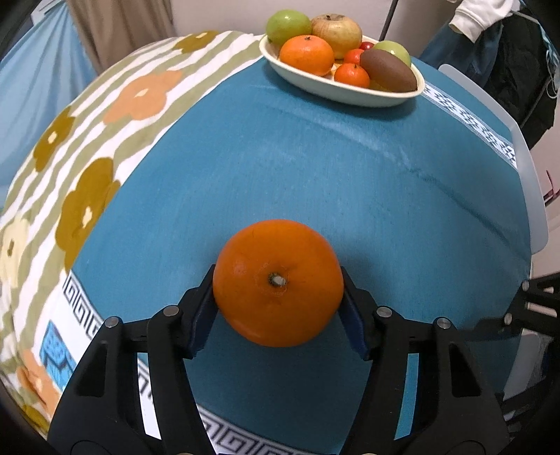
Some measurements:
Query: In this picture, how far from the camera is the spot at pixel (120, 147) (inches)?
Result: Depth: 15.7 in.
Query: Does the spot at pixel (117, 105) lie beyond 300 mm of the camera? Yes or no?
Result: Yes
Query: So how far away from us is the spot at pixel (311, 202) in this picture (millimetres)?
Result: The camera is 144 mm from the spot at pixel (311, 202).
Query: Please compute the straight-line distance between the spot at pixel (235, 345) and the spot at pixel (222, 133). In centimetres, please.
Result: Somewhere around 16.0 cm.
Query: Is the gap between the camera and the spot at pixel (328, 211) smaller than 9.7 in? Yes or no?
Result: Yes
